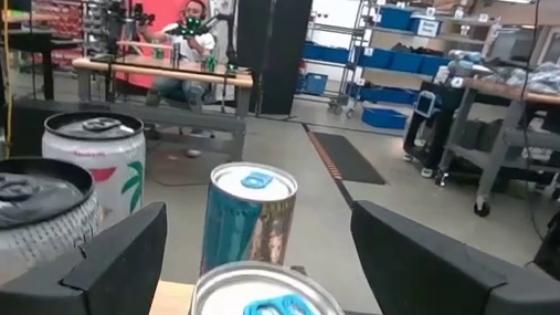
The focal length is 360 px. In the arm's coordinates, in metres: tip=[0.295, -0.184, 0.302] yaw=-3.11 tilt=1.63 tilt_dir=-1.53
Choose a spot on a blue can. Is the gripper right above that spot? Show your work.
Blue can: at (266, 313)
Going straight down, the gripper lands at: (252, 304)
Gap right in the picture: about 0.004 m
Gap up in the picture: about -0.002 m
Picture right, in the arm's axes = (cos(yaw), sin(yaw)) = (cos(-3.11), sin(-3.11)) = (-1.000, -0.032)
Picture up, in the arm's axes = (-sin(yaw), cos(yaw)) = (0.032, -1.000)
Move = gap right * picture right + gap up * picture up = 0.004 * (-1.000, -0.032) + (-0.002) * (0.032, -1.000) = (-0.004, 0.002) m
Goal = tip + move = (0.295, -0.184) + (-0.004, 0.002) = (0.291, -0.182) m
Distance to move = sqrt((-0.004)^2 + 0.002^2) = 0.004 m
Lined up (within 0.02 m)? 0.004 < 0.02, so yes
